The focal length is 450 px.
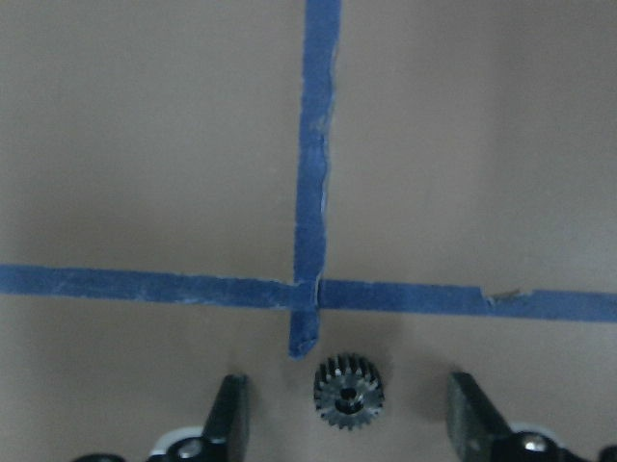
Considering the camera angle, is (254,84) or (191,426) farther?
(191,426)

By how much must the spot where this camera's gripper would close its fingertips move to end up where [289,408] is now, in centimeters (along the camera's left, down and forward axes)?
(2.0, 0.2, -0.9)

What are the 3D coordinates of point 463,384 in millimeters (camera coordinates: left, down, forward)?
(-48, 48, 140)

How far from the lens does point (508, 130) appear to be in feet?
0.43

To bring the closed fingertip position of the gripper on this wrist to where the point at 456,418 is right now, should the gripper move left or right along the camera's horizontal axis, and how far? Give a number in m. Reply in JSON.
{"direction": "right", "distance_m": 0.033}

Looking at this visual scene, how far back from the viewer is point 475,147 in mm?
132

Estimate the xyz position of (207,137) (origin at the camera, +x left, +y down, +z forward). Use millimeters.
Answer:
(31, -28, 132)

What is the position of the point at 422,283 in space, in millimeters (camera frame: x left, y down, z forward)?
(-35, 16, 141)

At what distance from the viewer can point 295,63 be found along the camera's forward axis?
128 millimetres

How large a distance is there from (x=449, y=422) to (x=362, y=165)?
0.294ft

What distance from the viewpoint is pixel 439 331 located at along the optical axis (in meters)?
0.14

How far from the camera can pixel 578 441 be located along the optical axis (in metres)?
0.15

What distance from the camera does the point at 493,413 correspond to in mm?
123

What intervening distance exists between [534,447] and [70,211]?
14.2 centimetres

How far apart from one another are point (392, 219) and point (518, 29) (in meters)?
0.06

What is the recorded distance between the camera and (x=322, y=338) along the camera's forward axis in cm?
14.5

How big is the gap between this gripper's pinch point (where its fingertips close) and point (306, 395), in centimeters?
1.8

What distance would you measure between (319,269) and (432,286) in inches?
1.42

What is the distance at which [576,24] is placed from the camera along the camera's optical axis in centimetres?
12.5

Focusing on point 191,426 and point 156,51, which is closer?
point 156,51

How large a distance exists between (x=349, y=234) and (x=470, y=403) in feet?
0.20

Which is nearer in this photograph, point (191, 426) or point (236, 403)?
point (236, 403)

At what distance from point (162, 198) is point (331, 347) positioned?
0.07 meters

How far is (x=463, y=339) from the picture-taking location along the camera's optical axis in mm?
145
